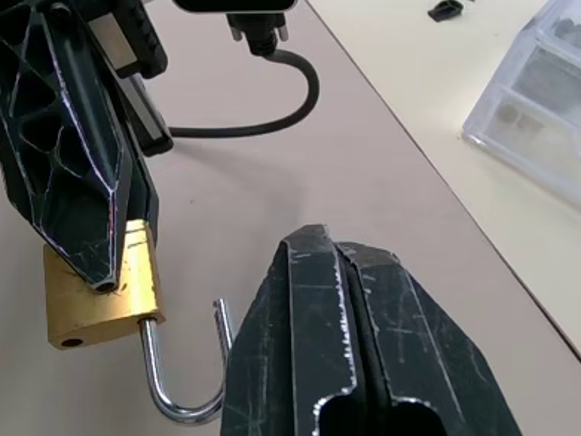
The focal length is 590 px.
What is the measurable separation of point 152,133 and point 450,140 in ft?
0.83

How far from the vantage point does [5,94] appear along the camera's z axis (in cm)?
12.8

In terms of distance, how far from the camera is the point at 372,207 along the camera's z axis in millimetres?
324

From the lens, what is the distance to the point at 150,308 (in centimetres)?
11.7

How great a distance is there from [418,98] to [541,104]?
0.298ft

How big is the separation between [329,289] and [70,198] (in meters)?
0.07

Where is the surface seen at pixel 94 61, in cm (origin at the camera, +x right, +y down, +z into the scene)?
(-5.0, -4.0, 15.0)

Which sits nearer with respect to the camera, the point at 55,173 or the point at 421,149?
the point at 55,173

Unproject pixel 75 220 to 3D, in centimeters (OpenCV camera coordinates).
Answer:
(-4.4, 0.1, 11.9)

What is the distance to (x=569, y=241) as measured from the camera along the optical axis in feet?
1.16

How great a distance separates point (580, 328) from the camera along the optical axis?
0.30 m

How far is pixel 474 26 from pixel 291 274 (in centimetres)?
54.0

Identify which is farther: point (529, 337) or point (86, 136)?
point (529, 337)

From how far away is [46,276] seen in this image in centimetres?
12.1

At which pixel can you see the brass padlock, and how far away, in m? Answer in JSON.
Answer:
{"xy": [103, 307], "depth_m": 0.117}

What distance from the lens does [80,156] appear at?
12.5 centimetres

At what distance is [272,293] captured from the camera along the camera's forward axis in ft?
0.25

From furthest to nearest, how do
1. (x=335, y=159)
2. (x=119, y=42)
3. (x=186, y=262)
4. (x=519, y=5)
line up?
(x=519, y=5)
(x=335, y=159)
(x=186, y=262)
(x=119, y=42)
